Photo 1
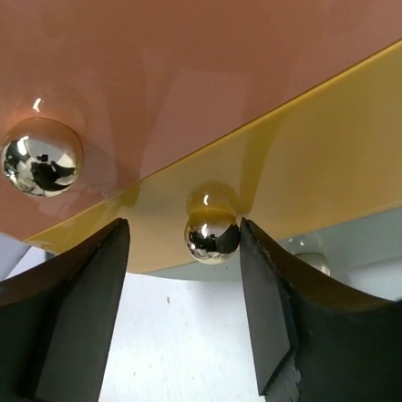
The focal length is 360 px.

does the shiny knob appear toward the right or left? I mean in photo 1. Left
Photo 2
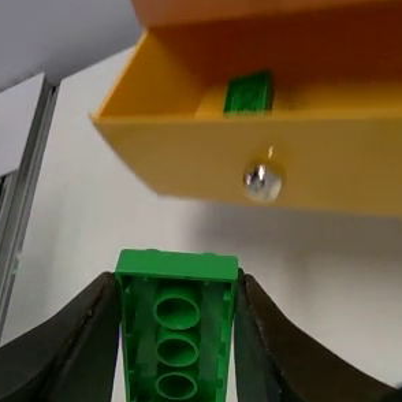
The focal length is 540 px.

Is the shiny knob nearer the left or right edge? Right
